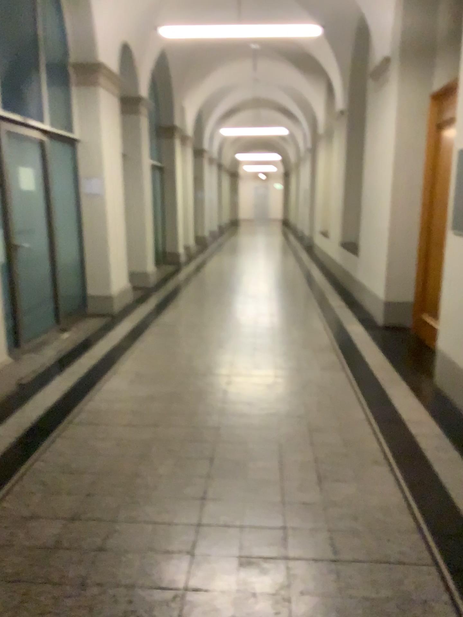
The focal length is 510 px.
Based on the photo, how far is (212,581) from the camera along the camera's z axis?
6.57 feet

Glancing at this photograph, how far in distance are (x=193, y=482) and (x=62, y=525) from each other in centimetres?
67

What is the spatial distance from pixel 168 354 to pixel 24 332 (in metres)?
1.38

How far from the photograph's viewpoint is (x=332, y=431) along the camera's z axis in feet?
10.7

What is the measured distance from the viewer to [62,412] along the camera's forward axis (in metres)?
3.56

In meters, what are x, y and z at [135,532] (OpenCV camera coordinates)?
(-0.43, 1.04, 2.29)

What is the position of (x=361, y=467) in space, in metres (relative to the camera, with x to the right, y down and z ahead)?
(0.73, 0.93, 2.84)

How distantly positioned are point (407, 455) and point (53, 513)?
1.97 meters

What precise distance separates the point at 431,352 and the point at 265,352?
1505mm

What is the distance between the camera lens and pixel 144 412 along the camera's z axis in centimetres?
356

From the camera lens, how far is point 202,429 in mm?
3301

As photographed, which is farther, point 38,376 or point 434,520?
point 38,376

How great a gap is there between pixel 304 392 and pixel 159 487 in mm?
1576

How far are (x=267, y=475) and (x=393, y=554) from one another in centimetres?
78

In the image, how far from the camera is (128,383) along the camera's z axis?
4.07m

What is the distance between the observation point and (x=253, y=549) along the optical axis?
7.13 feet

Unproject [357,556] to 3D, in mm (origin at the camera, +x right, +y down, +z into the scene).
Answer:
(531, 1072, 2139)

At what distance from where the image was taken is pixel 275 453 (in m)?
2.99

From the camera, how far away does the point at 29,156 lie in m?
4.97
